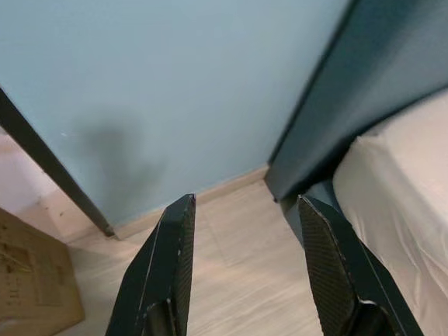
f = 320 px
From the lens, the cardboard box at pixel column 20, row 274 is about 46.8 cm away.
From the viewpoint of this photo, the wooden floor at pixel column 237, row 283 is 77.8 cm away.
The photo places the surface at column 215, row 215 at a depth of 84.8 cm.
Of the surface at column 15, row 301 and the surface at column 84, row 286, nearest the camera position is the surface at column 15, row 301.
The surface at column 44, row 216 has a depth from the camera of 79.1 cm.
